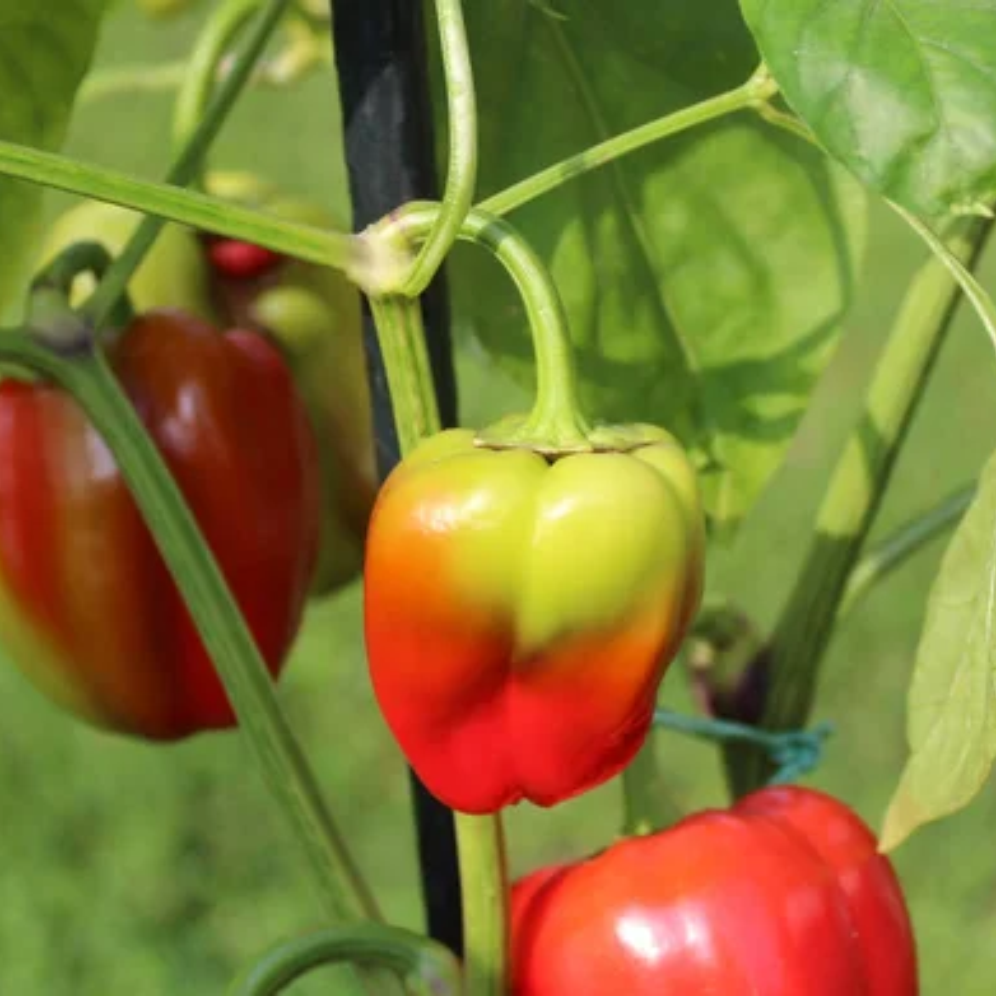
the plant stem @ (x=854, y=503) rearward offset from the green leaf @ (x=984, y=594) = 128 millimeters
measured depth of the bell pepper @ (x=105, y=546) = 670 millimeters
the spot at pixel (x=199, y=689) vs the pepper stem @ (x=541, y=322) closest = the pepper stem @ (x=541, y=322)
